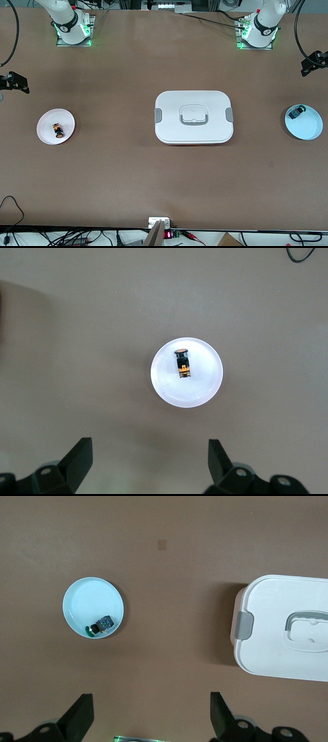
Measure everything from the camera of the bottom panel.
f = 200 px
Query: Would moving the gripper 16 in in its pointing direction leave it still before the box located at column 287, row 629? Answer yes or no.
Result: No.
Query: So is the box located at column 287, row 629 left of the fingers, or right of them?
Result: Easy: right.
